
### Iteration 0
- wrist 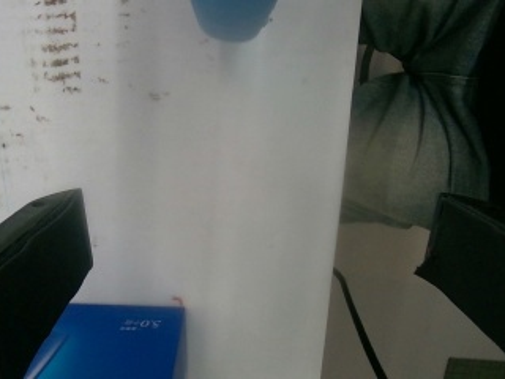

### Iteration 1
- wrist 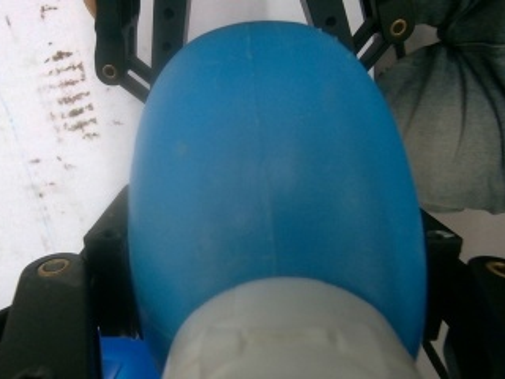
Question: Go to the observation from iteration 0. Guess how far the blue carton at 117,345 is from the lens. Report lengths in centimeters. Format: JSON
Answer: {"estimate_cm": 26.7}


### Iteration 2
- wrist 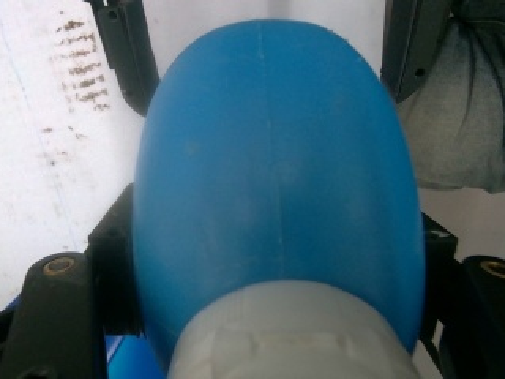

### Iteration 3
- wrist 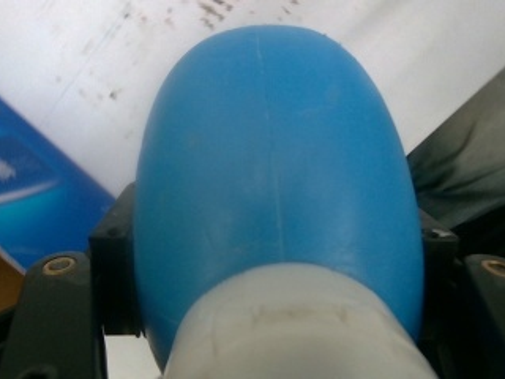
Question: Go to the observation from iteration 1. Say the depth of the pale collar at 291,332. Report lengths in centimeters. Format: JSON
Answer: {"estimate_cm": 5.0}

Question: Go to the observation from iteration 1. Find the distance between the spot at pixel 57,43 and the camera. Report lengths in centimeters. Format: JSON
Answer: {"estimate_cm": 25.6}


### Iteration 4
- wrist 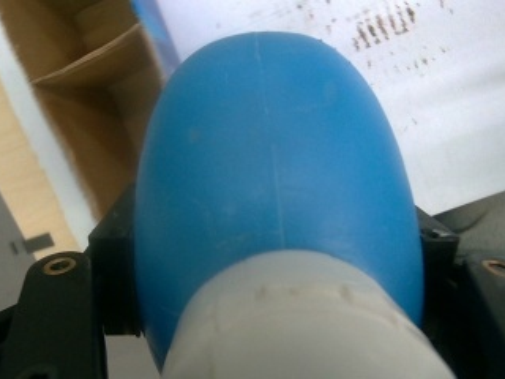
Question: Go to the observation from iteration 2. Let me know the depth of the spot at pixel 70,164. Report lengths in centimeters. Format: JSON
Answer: {"estimate_cm": 30.8}


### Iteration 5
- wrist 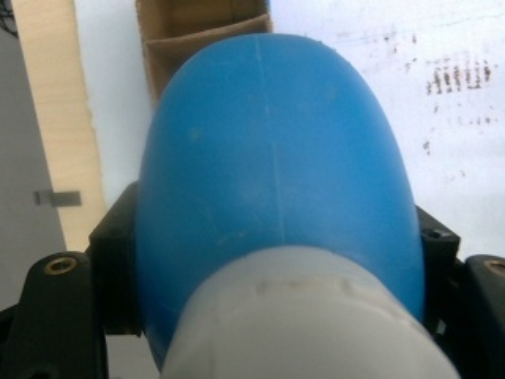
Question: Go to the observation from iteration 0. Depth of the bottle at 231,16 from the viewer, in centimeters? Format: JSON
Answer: {"estimate_cm": 26.5}

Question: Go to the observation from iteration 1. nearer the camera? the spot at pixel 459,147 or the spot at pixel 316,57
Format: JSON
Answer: {"estimate": "spot at pixel 316,57"}

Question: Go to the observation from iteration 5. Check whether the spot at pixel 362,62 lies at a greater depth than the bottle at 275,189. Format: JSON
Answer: {"estimate": true}

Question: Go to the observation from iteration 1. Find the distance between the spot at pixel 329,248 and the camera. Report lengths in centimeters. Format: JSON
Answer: {"estimate_cm": 6.6}

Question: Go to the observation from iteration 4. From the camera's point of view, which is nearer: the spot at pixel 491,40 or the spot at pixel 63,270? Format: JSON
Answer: {"estimate": "spot at pixel 63,270"}

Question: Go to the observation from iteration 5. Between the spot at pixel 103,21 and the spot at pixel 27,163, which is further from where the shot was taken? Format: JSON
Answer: {"estimate": "spot at pixel 27,163"}

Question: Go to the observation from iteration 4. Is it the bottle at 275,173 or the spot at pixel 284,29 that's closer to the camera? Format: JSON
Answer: {"estimate": "bottle at 275,173"}

